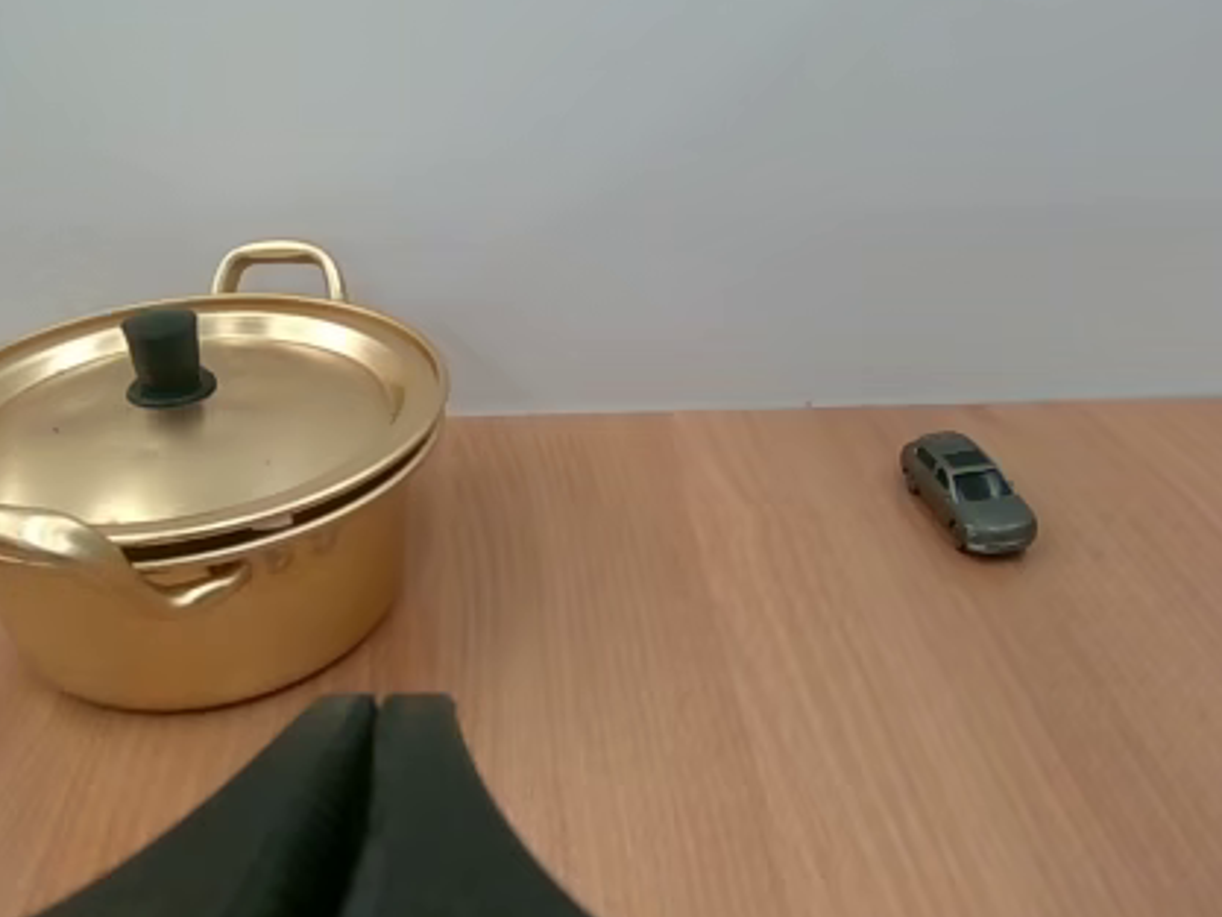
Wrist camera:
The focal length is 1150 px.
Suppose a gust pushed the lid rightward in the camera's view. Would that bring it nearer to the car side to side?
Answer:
yes
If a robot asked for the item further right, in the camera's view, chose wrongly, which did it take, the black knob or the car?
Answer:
the black knob
